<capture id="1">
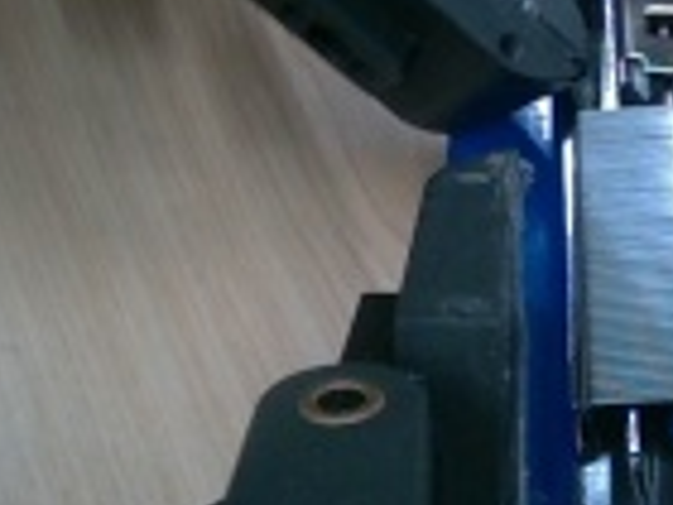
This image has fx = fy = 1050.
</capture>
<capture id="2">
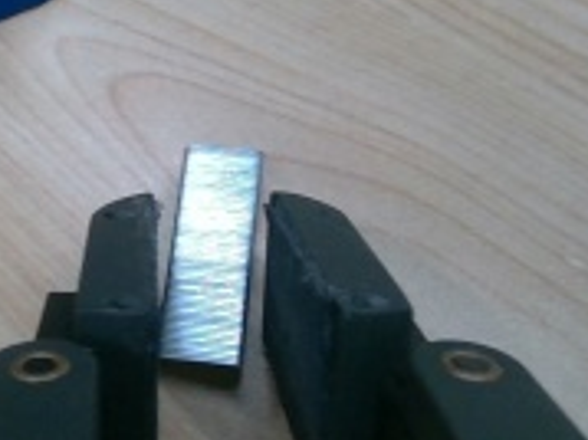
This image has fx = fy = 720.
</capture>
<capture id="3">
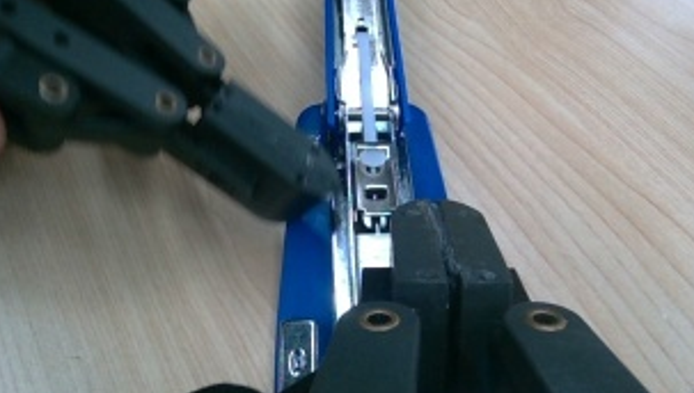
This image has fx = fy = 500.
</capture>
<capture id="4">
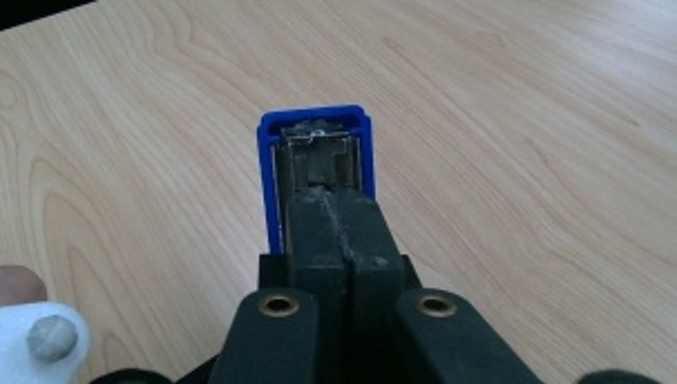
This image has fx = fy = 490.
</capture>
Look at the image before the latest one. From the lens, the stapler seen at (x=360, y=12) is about 180 millimetres away.
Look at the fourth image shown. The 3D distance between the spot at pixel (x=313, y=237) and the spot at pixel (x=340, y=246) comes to 5 millimetres.
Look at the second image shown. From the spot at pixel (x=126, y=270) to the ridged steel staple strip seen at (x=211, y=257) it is 23 millimetres.
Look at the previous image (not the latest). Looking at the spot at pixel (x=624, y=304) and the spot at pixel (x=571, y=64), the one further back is the spot at pixel (x=571, y=64).
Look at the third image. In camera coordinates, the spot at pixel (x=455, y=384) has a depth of 77 millimetres.
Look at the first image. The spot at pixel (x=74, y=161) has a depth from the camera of 161 millimetres.
